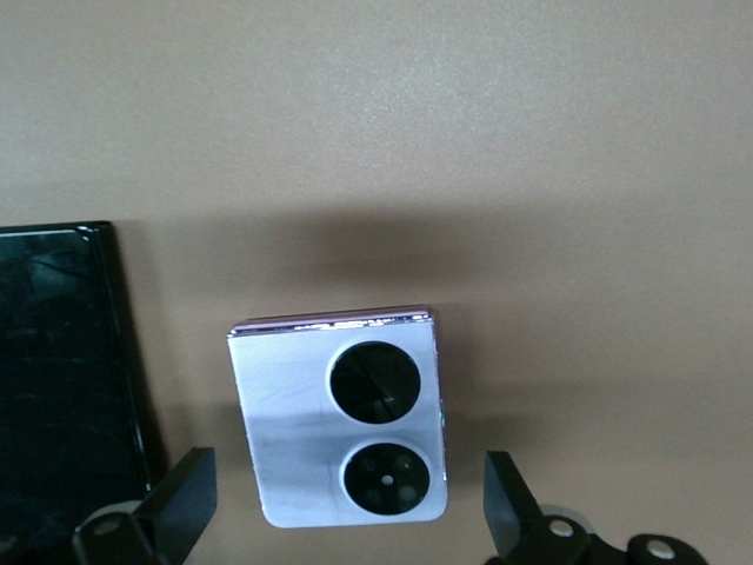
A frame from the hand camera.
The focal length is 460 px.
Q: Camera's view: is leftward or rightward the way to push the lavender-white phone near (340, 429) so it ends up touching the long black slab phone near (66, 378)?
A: leftward
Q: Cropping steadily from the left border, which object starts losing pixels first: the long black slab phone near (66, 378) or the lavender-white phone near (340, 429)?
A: the long black slab phone
